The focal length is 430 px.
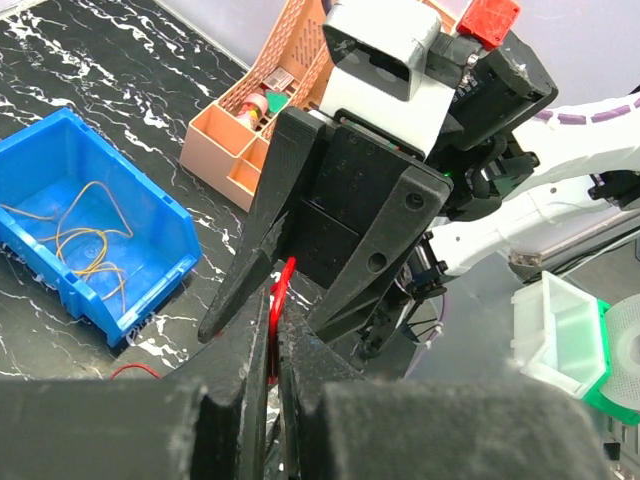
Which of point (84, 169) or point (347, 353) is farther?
point (347, 353)

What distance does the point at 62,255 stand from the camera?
513 millimetres

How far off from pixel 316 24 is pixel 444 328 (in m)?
0.564

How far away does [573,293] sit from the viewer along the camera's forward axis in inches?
32.06

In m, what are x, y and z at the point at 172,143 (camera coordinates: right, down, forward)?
(-0.236, -0.155, 0.674)

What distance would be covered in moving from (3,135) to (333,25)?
0.589 meters

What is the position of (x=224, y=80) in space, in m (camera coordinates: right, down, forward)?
(-0.178, -0.297, 0.792)

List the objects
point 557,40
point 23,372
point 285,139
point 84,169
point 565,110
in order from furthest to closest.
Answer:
1. point 557,40
2. point 84,169
3. point 23,372
4. point 565,110
5. point 285,139

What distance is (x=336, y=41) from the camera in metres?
0.184

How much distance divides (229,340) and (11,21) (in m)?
0.819

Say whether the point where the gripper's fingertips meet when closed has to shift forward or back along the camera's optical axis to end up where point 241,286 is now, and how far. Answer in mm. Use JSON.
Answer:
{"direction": "forward", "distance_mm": 58}

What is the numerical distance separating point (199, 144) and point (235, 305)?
459 mm

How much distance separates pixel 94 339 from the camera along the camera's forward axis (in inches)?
19.34

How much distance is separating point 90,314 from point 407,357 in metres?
0.459

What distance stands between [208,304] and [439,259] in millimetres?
321

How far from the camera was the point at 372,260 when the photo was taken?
0.683 feet

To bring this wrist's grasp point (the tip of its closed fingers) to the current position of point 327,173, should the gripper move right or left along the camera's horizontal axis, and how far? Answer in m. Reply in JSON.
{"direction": "right", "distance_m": 0.020}

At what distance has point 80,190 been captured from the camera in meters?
0.562

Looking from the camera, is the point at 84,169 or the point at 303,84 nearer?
the point at 84,169

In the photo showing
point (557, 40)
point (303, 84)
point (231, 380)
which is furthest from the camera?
point (303, 84)

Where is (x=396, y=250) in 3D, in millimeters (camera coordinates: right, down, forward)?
(35, 5, 204)

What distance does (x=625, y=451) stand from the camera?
77.4cm

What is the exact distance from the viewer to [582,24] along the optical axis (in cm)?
61.3

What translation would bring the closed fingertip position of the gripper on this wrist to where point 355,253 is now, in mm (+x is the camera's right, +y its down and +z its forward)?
(33, -13, 60)

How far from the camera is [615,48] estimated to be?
616mm

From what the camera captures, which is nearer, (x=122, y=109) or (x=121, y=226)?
(x=121, y=226)

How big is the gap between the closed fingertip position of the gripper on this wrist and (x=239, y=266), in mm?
64
